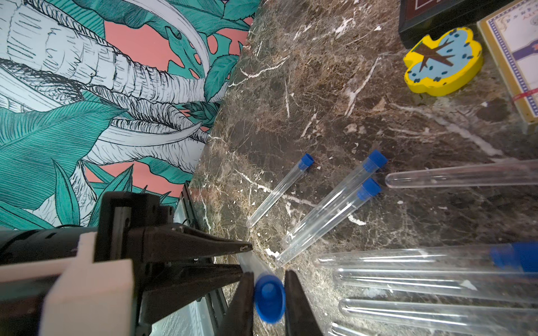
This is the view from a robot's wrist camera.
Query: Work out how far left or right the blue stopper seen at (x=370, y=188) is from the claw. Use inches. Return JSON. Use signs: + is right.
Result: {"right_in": 4.0}
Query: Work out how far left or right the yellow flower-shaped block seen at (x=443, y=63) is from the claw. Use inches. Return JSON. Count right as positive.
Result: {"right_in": 5.9}
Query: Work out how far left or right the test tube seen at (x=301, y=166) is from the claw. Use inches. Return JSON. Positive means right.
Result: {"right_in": 1.8}
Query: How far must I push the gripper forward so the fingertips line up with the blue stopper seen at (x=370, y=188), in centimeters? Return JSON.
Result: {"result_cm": 9.7}
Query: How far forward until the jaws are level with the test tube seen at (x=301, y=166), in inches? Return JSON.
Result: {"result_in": 6.9}
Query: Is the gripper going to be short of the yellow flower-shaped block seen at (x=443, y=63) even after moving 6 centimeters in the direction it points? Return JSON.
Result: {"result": true}
